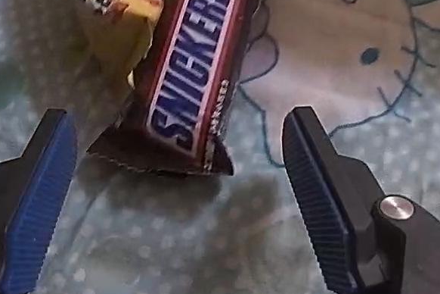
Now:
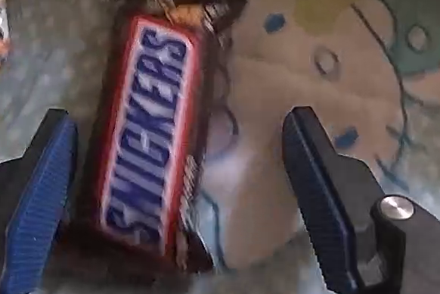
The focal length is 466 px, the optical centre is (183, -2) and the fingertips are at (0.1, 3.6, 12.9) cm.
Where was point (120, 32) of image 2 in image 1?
out of view
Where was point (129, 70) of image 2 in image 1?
[182, 8]
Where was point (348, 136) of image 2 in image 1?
[370, 54]
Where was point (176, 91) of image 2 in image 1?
[219, 26]
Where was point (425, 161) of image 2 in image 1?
[435, 75]
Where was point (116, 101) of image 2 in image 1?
[169, 32]
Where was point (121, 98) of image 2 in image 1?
[173, 30]
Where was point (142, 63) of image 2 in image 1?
[193, 3]
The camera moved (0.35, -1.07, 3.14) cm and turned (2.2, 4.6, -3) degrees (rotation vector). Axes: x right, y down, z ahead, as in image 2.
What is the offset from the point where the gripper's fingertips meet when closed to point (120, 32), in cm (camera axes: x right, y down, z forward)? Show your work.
Same point in image 1: out of view, so can't triangulate
Depth by eye ≈ 12.6 cm
Right of the camera = (x - centre x) * depth / focal length = (120 - 183) * 12.6 / 466 = -1.7 cm
Down from the camera = (y - centre y) * depth / focal length = (32 - (-2)) * 12.6 / 466 = 0.9 cm
Offset = (right, down, depth) - fingertips = (-1.7, 0.9, 12.6) - (0.1, 3.6, 12.9) = (-1.8, -2.7, -0.3) cm
Between the fingers? no
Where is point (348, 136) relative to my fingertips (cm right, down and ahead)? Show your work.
Same point in image 1: (370, 54)
Lens distortion: too large to triangulate
Depth by eye ≈ 11.7 cm
Right of the camera ≈ 4.5 cm
Down from the camera ≈ 3.7 cm
Offset = (right, down, depth) - fingertips = (4.5, 3.7, 11.7) - (0.1, 3.6, 12.9) = (4.4, 0.1, -1.2) cm
Between the fingers? maybe
